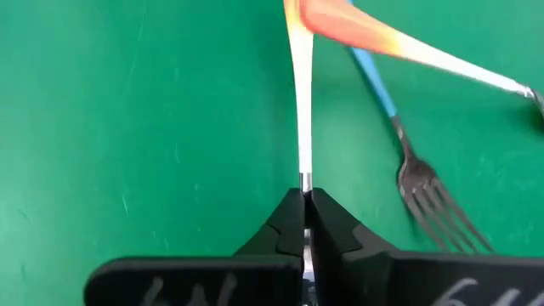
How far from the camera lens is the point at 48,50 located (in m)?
0.170

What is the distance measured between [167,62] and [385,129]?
0.134 m

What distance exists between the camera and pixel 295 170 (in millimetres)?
150

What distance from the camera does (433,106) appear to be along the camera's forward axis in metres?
0.157

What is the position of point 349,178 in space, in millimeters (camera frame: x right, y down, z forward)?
(40, 14, 149)

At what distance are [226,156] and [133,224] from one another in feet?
0.198

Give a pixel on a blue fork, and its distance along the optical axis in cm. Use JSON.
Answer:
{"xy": [403, 138], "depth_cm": 15.2}

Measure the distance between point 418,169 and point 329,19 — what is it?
90 millimetres

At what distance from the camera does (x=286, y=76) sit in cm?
16.3

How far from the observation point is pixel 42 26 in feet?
0.571

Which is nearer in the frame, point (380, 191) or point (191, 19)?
point (380, 191)

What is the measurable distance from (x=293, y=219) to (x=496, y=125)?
146 mm

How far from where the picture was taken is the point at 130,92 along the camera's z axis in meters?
0.162

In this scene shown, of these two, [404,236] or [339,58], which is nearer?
[404,236]

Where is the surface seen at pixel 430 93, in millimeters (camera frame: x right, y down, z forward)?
(89, -34, 159)

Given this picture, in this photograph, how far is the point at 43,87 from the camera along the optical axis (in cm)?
16.5

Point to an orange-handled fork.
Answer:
(299,101)

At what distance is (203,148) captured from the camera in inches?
6.05
